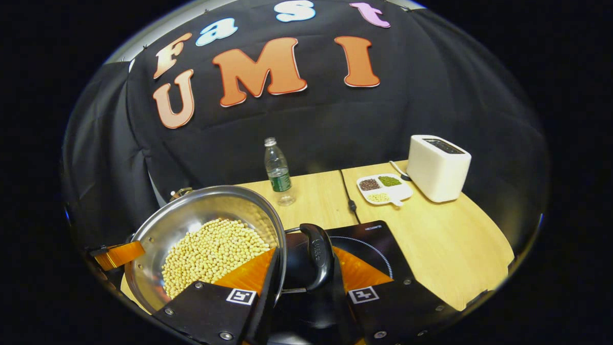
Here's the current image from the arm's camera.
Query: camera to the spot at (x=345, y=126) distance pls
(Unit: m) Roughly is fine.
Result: Looks like 0.59 metres.
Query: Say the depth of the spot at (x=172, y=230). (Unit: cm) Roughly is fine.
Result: Its depth is about 20 centimetres.
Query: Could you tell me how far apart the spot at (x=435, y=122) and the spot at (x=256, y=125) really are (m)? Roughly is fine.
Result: They're about 0.83 metres apart.
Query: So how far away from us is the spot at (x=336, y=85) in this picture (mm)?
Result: 513 millimetres.
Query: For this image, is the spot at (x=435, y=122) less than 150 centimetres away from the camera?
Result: Yes.
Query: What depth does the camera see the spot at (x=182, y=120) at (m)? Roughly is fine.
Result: Somewhere near 0.49 metres.
